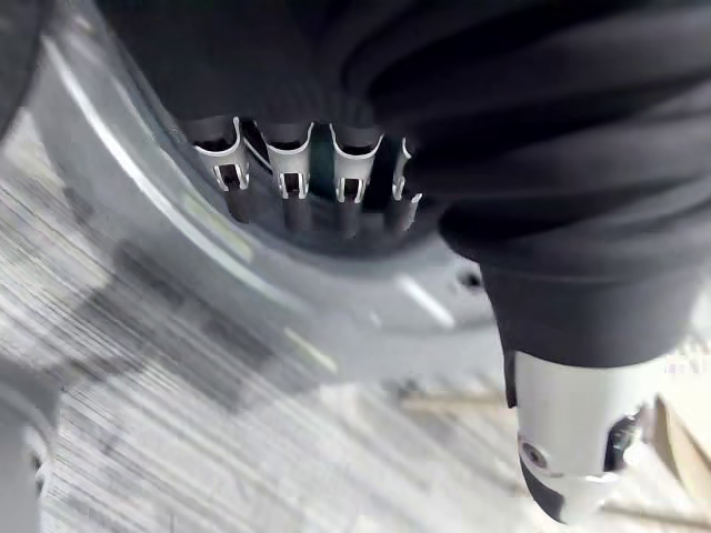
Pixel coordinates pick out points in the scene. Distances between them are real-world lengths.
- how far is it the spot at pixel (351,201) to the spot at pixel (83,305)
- 504mm.
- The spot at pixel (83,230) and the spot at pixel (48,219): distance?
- 43mm.
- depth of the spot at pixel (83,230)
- 490mm.
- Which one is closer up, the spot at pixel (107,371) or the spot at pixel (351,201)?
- The spot at pixel (351,201).
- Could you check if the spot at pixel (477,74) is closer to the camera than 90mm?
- Yes.
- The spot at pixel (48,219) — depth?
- 473mm.
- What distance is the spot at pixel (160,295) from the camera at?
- 514mm.
